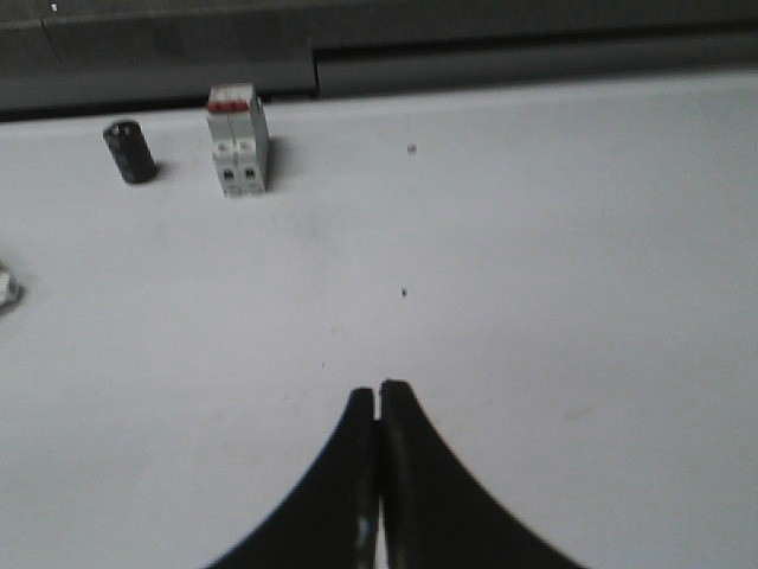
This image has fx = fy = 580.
Question: How wide does the black cylinder at (124, 139) measure?
[A] 8.3 centimetres
[B] 2.7 centimetres
[C] 4.7 centimetres
[D] 1.5 centimetres
Answer: B

Question: Determine the length of the black cylinder at (124, 139).
[A] 1.8 centimetres
[B] 2.6 centimetres
[C] 3.6 centimetres
[D] 5.1 centimetres
Answer: D

Question: Find the depth of the black cylinder at (124, 139).
[A] 46.7 centimetres
[B] 22.2 centimetres
[C] 32.2 centimetres
[D] 15.3 centimetres
Answer: A

